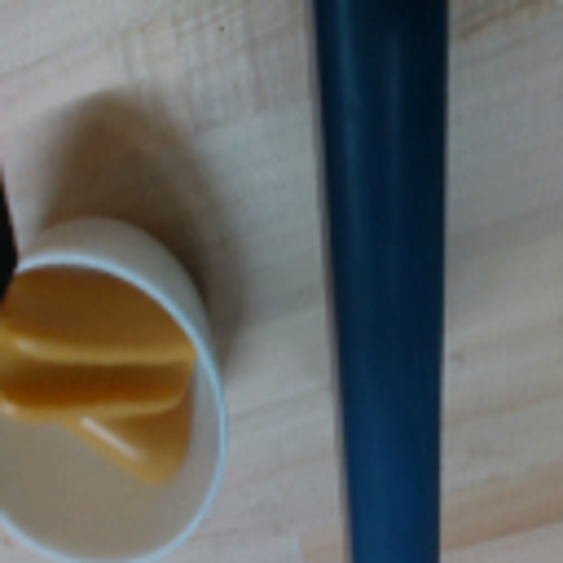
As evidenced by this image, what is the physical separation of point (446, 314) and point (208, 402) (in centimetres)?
11.1

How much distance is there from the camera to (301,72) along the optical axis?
0.202 metres

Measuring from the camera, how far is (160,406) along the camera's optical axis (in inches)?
8.82

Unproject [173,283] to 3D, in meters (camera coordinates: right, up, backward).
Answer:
(-0.041, -0.001, -0.204)

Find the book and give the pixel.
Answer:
(384, 288)

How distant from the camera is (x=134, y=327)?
0.700 ft

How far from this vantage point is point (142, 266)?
0.643 ft

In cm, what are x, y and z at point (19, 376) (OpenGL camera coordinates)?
(-9.3, -2.6, -19.5)

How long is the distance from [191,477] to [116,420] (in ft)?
0.124

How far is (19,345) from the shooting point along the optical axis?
19.2 centimetres

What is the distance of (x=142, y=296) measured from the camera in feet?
0.714

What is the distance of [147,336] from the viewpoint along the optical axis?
21.6 centimetres

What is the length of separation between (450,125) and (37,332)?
0.538 feet

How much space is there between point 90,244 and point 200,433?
8.1cm

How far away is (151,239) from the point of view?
0.717 feet
